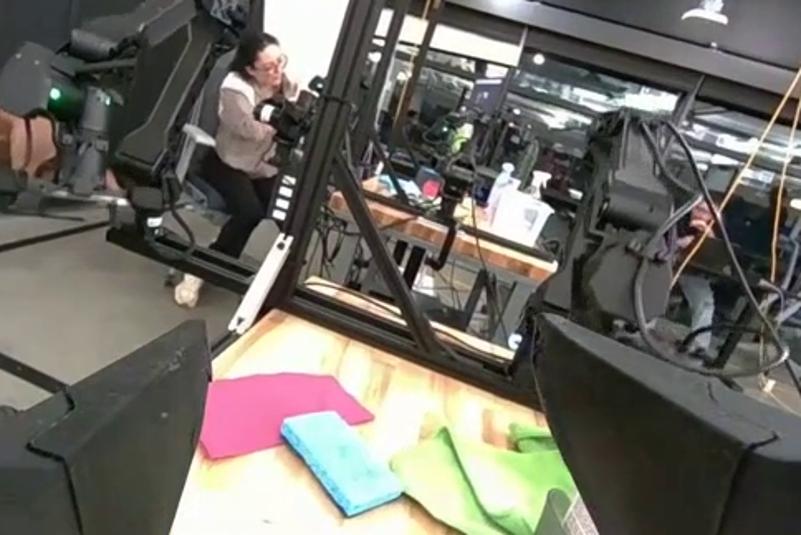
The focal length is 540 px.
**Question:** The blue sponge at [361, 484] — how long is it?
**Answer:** 10.7 cm or so.

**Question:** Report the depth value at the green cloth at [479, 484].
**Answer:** About 50.3 cm.

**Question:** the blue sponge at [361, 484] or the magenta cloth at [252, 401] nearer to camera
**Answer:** The blue sponge is closer to the camera.

